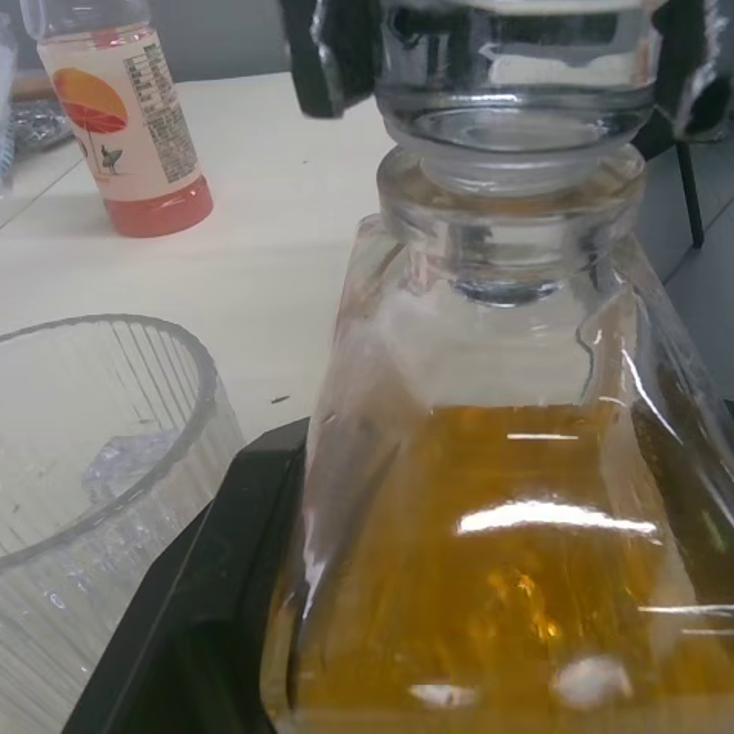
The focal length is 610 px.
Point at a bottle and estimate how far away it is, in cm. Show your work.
Position in the image: (100, 51)
Edges: (71, 123), (173, 89)
Apparent size = √((173 − 71)² + (123 − 89)²) = 108 px
Physical size ≈ 5.8 cm
Distance from the camera = focal length × physical size ÷ apparent size = 610 × 5.8 ÷ 108 = 32.8 cm
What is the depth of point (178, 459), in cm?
10.0
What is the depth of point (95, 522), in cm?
9.3
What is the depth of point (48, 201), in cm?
41.6
